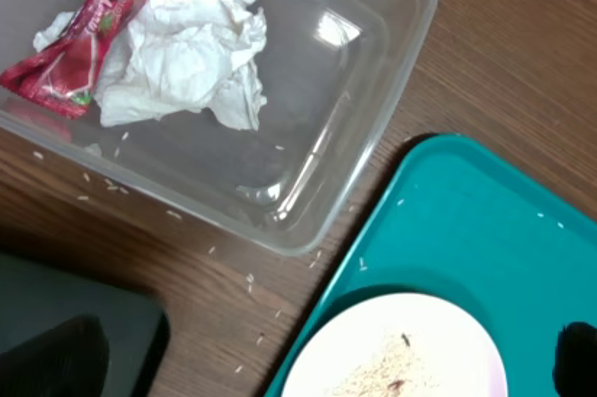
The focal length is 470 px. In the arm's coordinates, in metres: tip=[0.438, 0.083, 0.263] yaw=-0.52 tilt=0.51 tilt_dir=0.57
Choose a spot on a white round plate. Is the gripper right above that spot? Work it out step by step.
White round plate: at (445, 332)
Where the gripper would land: (254, 230)
Error right in the picture ≈ 0.160 m
Error up in the picture ≈ -0.097 m
Picture right, in the arm's axes = (cos(yaw), sin(yaw)) = (cos(-0.52), sin(-0.52)) = (0.868, -0.497)
Picture up, in the arm's axes = (-sin(yaw), cos(yaw)) = (0.497, 0.868)
Move = error right × picture right + error up × picture up = 0.160 × (0.868, -0.497) + (-0.097) × (0.497, 0.868) = (0.091, -0.164) m
Goal = tip + move = (0.438, 0.083) + (0.091, -0.164) = (0.529, -0.081) m
Distance to move = √(0.091² + (-0.164)²) = 0.188 m
Lined up (within 0.02 m)? 0.188 ≥ 0.02, so no
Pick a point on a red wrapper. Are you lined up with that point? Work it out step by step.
Red wrapper: at (52, 78)
Where the gripper would land: (254, 230)
Error right in the picture ≈ -0.121 m
Error up in the picture ≈ 0.091 m
Picture right, in the arm's axes = (cos(yaw), sin(yaw)) = (cos(-0.52), sin(-0.52)) = (0.868, -0.497)
Picture up, in the arm's axes = (-sin(yaw), cos(yaw)) = (0.497, 0.868)
Move = error right × picture right + error up × picture up = -0.121 × (0.868, -0.497) + 0.091 × (0.497, 0.868) = (-0.060, 0.139) m
Goal = tip + move = (0.438, 0.083) + (-0.060, 0.139) = (0.378, 0.222) m
Distance to move = √((-0.060)² + 0.139²) = 0.151 m
Lined up (within 0.02 m)? 0.151 ≥ 0.02, so no
